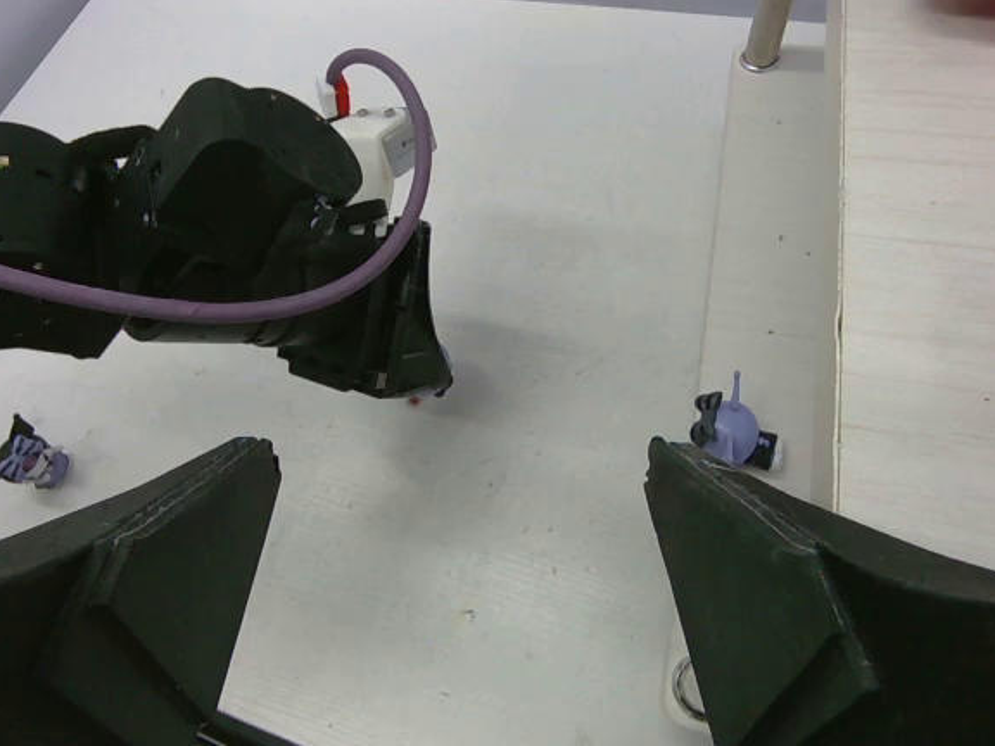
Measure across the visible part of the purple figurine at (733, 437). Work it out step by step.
Physical size ≈ 4.7 cm
Edges: (708, 394), (751, 466)
Size in the image = √((751 - 708)² + (466 - 394)²) = 84 px
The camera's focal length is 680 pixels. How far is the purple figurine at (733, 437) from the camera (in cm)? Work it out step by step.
Depth = focal length · physical size / size in the image = 680 · 4.7 / 84 = 38.0 cm
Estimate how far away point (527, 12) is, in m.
0.70
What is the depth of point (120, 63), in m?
0.77
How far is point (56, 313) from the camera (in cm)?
24.3
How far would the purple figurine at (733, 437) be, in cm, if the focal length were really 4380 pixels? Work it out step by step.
Depth = focal length · physical size / size in the image = 4380 · 4.7 / 84 = 245.1 cm
